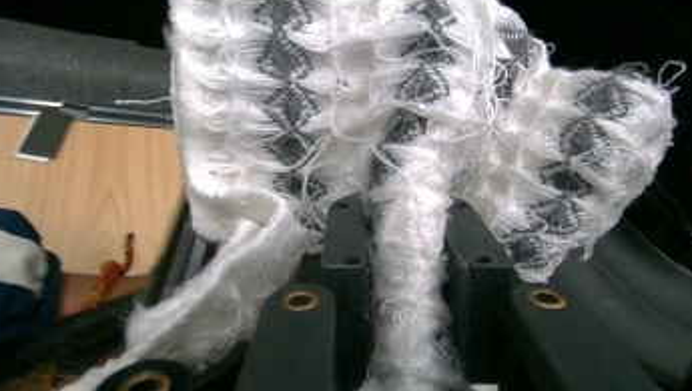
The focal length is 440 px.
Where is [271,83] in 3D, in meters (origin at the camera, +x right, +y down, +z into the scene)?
(-0.017, -0.025, 0.099)

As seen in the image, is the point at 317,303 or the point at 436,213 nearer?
the point at 317,303

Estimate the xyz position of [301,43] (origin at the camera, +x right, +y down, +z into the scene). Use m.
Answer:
(-0.010, -0.033, 0.096)

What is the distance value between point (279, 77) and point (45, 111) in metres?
0.318

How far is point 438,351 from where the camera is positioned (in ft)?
0.258

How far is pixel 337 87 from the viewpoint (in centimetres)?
10.0

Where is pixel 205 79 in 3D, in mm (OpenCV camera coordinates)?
(-31, -26, 97)

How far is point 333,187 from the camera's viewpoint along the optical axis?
0.373 feet

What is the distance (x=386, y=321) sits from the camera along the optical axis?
81mm

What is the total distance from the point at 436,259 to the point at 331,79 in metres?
0.046

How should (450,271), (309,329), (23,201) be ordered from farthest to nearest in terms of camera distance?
(23,201) > (450,271) > (309,329)

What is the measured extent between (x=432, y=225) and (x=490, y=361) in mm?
27

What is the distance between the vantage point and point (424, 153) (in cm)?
9.2

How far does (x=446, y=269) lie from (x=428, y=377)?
0.021m

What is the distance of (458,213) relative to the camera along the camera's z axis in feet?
0.314

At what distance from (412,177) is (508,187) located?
0.151 ft

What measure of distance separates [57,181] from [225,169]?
0.839 feet

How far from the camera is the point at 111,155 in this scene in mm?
330

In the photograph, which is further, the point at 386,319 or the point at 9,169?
the point at 9,169

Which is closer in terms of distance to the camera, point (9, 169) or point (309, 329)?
point (309, 329)

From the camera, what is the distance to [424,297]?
0.082 m

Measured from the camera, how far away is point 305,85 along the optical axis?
0.325 feet

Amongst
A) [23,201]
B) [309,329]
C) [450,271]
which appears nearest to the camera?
[309,329]
